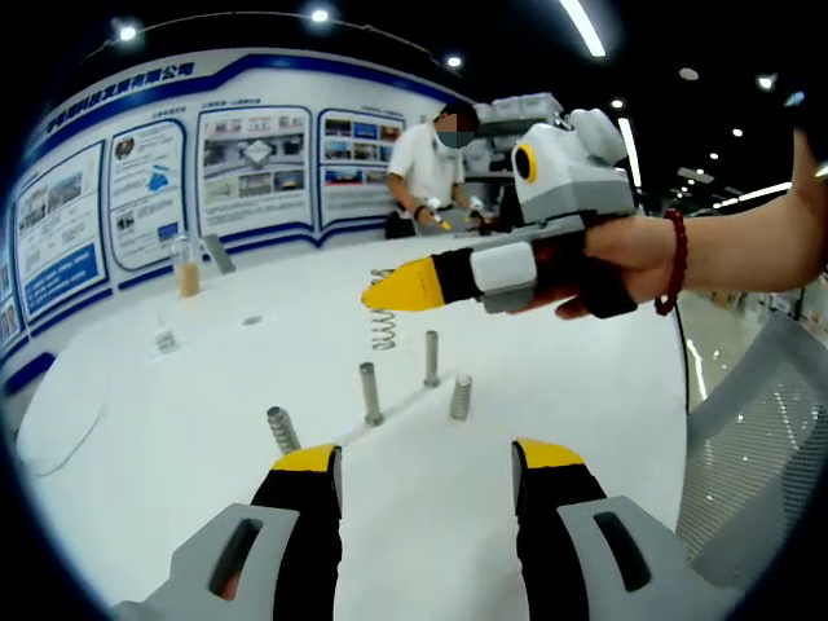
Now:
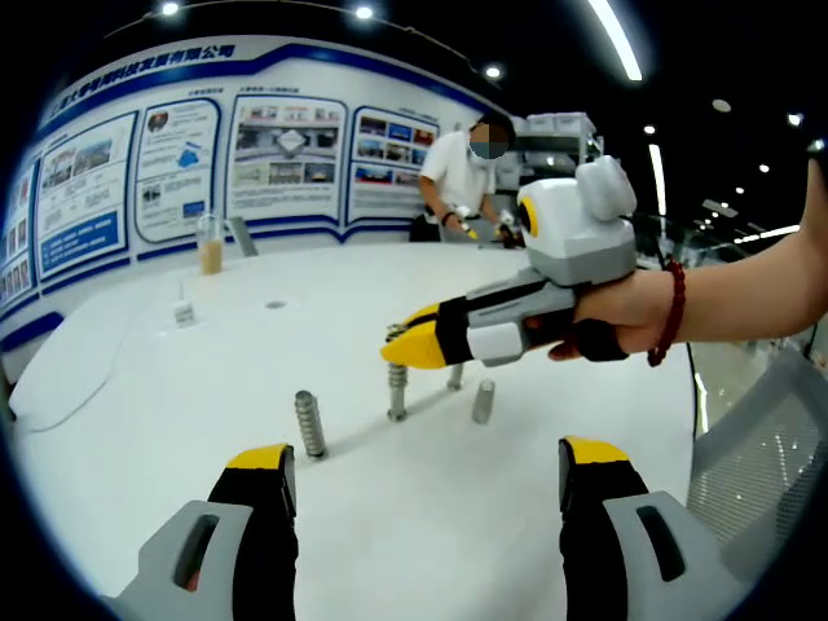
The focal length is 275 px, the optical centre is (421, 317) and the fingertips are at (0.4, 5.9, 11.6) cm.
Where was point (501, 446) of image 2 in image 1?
[482, 441]
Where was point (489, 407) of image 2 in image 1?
[467, 402]
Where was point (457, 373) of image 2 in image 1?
[431, 370]
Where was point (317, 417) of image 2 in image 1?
[292, 431]
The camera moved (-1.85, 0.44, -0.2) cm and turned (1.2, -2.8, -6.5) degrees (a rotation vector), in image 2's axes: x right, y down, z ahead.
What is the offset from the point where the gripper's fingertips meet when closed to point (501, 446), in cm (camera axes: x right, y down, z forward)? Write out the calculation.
Same point in image 1: (482, 441)
Lens distortion: too large to triangulate
Estimated depth ≈ 19.9 cm
Right of the camera ≈ 6.5 cm
Down from the camera ≈ 10.5 cm
From the fingertips = (right, down, depth) - fingertips = (6.5, 10.5, 19.9) - (0.4, 5.9, 11.6) = (6.1, 4.6, 8.3) cm
Between the fingers? no
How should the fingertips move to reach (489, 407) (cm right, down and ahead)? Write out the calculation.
Same point in image 1: (467, 402)
Lens distortion: too large to triangulate
Estimated depth ≈ 23.7 cm
Right of the camera ≈ 6.2 cm
Down from the camera ≈ 8.2 cm
From the fingertips = (right, down, depth) - fingertips = (6.2, 8.2, 23.7) - (0.4, 5.9, 11.6) = (5.8, 2.3, 12.1) cm
Between the fingers? no
